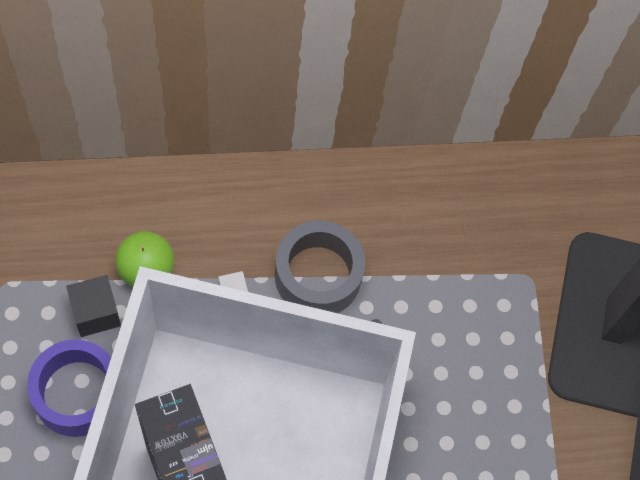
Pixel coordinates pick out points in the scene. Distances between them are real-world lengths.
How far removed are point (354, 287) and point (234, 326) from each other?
15.7cm

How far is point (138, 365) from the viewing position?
1.383 m

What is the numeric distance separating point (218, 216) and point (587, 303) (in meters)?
0.463

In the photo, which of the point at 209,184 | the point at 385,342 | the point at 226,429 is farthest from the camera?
the point at 209,184

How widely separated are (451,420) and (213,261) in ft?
1.126

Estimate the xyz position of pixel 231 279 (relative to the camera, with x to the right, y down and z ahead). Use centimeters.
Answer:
(-10.4, 4.6, 145.3)

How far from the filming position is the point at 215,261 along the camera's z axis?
150.2cm

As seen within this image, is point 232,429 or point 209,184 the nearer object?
point 232,429

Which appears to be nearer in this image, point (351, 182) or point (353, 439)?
point (353, 439)

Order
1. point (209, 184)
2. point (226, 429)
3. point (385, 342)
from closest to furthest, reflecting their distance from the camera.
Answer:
point (385, 342), point (226, 429), point (209, 184)

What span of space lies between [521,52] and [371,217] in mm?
355

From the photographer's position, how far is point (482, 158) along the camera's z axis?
1581mm

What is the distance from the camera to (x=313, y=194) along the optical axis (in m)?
1.546

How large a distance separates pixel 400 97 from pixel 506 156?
0.262 meters

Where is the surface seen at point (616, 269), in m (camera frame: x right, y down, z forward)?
(0.365, 0.036, 1.522)

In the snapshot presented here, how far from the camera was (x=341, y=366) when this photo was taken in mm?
1424

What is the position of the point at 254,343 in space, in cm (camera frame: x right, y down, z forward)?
(-7.5, 11.9, 142.0)

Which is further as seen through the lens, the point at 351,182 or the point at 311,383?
the point at 351,182

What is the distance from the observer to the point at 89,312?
1.413m

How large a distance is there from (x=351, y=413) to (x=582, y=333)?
0.298 m

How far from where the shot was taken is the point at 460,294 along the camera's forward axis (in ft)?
4.935

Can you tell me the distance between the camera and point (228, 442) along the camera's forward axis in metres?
1.412

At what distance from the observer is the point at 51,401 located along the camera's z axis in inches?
55.89
